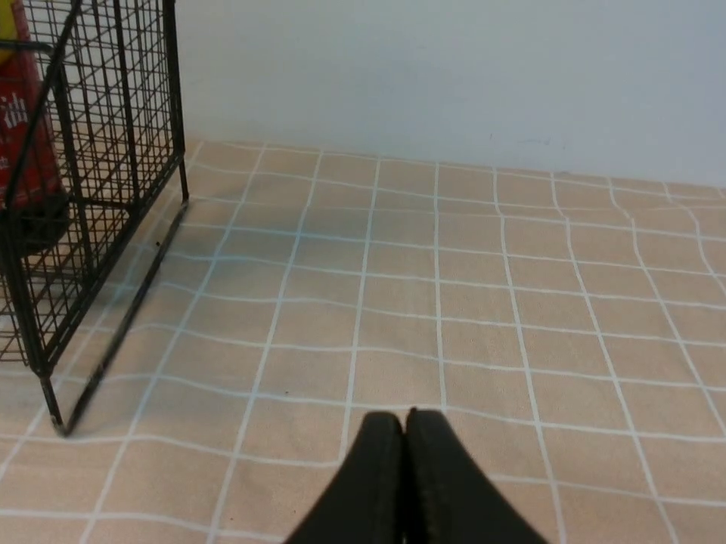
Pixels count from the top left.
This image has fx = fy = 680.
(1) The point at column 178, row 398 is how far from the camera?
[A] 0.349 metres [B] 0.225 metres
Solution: [A]
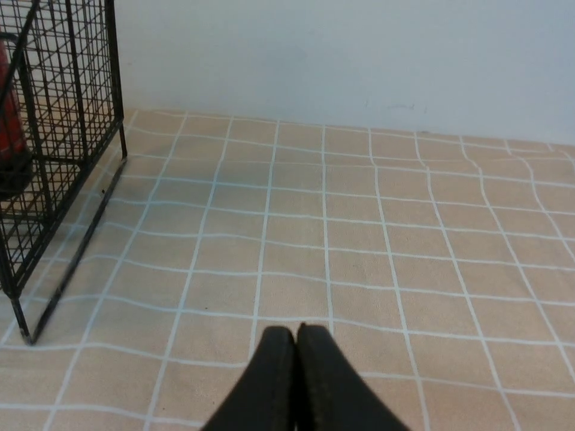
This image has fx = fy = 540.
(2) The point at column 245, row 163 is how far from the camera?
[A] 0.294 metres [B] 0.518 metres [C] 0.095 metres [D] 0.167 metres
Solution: [B]
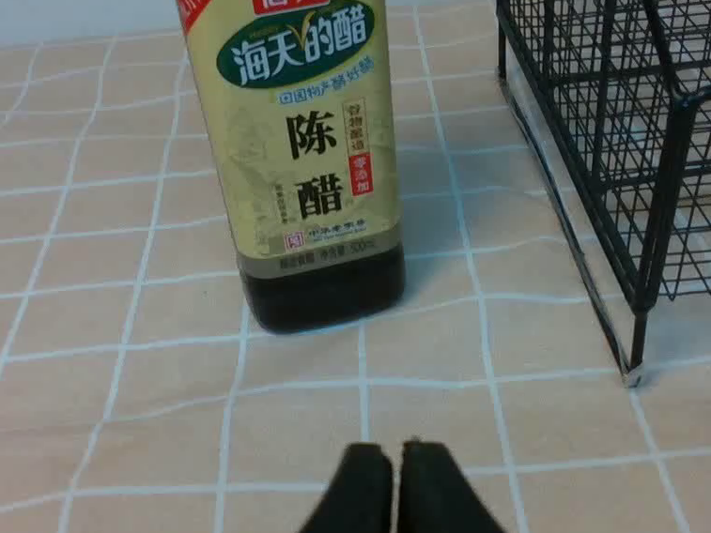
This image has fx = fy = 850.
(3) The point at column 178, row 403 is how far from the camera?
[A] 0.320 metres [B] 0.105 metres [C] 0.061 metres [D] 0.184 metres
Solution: [A]
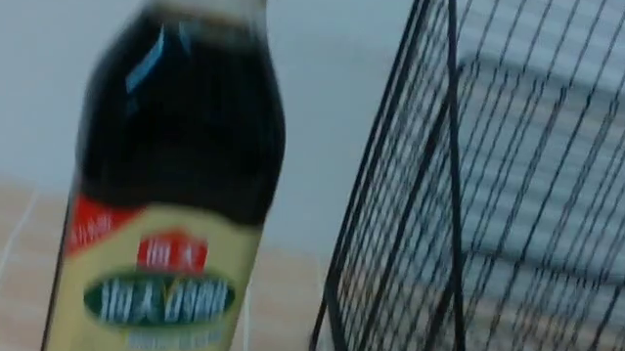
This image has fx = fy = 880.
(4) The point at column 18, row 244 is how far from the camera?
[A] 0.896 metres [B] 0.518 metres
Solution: [B]
